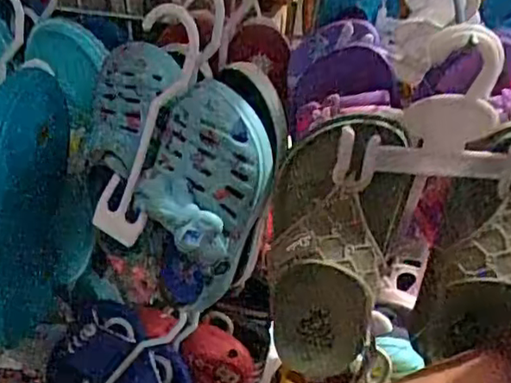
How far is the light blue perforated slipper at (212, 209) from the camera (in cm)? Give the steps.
Edges: (251, 106), (169, 295)
True size parallel to the image plane ≈ 14.1 cm
Size in the image = sqrt((251 - 169)^2 + (295 - 106)^2) = 206 px
Focal length ≈ 600 px
Distance = focal length * true size / size in the image = 600 * 14.1 / 206 = 41.1 cm
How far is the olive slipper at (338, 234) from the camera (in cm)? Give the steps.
Edges: (355, 113), (310, 380)
True size parallel to the image plane ≈ 16.5 cm
Size in the image = sqrt((355 - 310)^2 + (380 - 113)^2) = 271 px
Distance = focal length * true size / size in the image = 600 * 16.5 / 271 = 36.5 cm
